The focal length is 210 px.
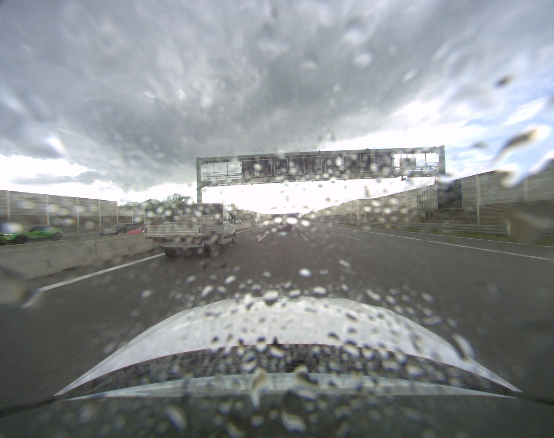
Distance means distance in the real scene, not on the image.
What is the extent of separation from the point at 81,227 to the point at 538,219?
54.5 meters

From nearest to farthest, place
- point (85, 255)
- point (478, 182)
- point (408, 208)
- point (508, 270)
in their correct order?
point (508, 270) → point (85, 255) → point (478, 182) → point (408, 208)

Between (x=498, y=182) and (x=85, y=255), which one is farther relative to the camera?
(x=498, y=182)

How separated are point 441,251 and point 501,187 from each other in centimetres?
1658

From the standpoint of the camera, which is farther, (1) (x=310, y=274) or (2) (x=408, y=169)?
(2) (x=408, y=169)

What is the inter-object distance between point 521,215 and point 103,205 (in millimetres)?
57932

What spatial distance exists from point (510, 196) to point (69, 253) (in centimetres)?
2905

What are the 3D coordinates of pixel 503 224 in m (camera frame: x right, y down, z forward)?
(17.39, 0.52, 16.18)

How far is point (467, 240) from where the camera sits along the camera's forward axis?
504 inches

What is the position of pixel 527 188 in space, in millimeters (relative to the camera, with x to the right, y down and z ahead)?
(19671, -2319, 16554)

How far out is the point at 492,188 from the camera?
19.4 metres

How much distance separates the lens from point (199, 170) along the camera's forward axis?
22.4 m

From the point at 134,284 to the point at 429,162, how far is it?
27.2m

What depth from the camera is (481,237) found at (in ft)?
49.4

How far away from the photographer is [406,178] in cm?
2355

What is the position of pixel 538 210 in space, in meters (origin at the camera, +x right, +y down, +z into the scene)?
(19.67, -0.52, 15.82)

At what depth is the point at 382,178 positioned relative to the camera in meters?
23.7

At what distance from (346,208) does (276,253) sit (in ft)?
158

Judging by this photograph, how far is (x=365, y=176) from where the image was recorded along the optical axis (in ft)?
73.2

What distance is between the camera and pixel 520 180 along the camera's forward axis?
1715 centimetres

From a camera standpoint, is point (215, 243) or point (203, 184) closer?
point (215, 243)

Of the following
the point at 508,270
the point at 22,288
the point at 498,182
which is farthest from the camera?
the point at 498,182

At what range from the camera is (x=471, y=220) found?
2151 cm
